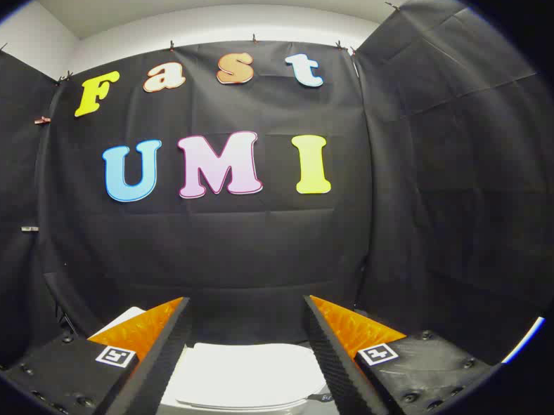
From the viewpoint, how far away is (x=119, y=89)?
900 millimetres

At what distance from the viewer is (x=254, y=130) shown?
3.288 ft

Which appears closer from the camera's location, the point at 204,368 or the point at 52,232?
the point at 204,368

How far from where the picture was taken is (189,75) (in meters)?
0.981

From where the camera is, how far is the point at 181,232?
0.905 meters

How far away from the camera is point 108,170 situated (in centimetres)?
87.4

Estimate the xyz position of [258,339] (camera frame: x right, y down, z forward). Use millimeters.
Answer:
(-69, 732, 942)

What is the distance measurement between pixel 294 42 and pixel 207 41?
0.574 meters

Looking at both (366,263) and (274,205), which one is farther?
(366,263)

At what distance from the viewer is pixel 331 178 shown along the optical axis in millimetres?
1036

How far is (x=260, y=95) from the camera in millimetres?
1043

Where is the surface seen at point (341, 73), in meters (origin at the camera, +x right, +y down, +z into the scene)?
(0.431, -0.952, 1.172)

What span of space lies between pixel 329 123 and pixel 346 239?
0.654m

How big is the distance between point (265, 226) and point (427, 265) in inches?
28.27

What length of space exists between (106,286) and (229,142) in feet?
3.329

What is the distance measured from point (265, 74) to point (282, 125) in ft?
1.301

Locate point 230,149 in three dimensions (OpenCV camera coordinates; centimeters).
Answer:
(-20.1, -29.5, 96.7)

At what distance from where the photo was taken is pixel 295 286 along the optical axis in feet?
3.182

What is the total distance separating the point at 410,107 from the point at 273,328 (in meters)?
1.352

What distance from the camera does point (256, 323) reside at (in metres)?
0.937

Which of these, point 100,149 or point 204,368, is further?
point 100,149
